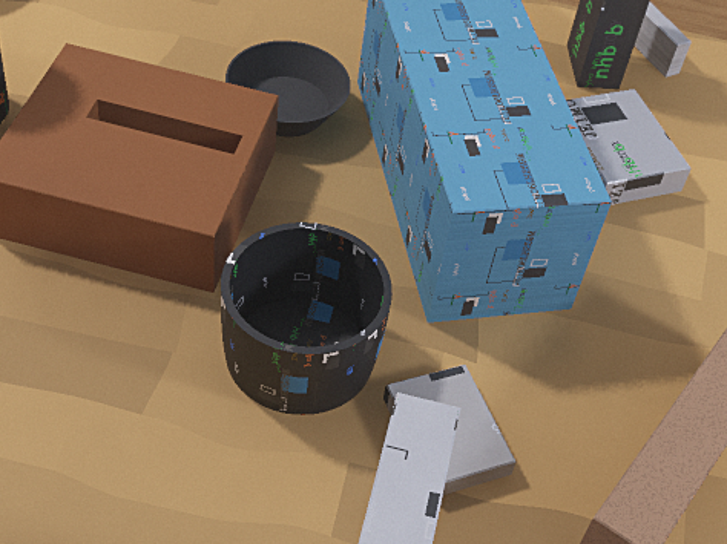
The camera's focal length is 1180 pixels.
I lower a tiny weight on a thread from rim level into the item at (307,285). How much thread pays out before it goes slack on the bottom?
about 5.3 cm

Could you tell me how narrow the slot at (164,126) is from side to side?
about 1.6 cm

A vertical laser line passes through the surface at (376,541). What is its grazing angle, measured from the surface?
about 90°

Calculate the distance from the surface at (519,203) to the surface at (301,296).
about 13.2 cm

